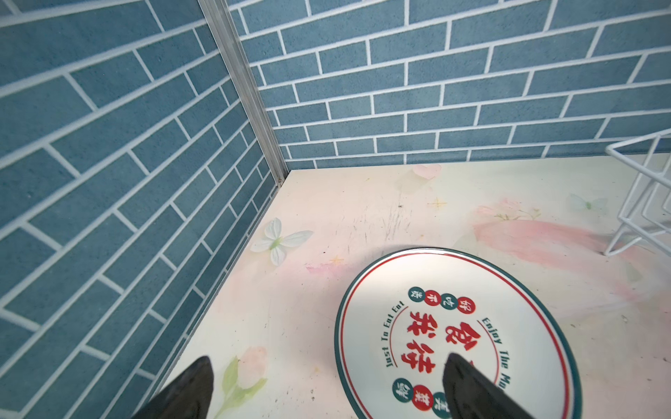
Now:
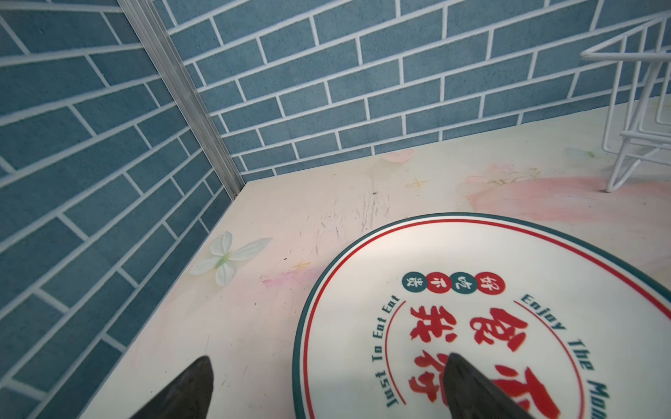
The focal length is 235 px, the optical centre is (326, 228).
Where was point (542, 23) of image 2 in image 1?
[581, 72]
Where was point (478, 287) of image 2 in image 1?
[457, 306]
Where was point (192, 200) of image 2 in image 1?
[248, 185]
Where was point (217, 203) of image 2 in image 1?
[265, 186]
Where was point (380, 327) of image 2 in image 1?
[388, 320]
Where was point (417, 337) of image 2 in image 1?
[411, 331]
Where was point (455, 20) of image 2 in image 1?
[499, 59]
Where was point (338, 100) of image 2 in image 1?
[381, 112]
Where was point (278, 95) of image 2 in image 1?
[327, 101]
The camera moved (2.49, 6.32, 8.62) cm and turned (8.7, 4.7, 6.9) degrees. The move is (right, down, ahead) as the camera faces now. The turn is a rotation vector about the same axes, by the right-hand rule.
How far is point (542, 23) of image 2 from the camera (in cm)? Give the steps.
Same point in image 1: (581, 72)
Lens distortion: small, but non-square pixels can throw off triangulation
Depth: about 32.8 cm
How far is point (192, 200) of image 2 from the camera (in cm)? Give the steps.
Same point in image 1: (248, 185)
Lens distortion: small
Without the rotation = (248, 185) rotated by (-8.7, -4.7, -6.9) degrees = (225, 231)
Shift in x = 225 - 192 = 33 px
Pixels from centre = 225 - 326 = -101 px
Depth = (focal length * move right - pixels from centre * move ahead) / shift = (235 * 2.49 - (-101) * 8.62) / 33 = (585.15 - (-870.62)) / 33 = 1455.77 / 33 = 44.1 cm
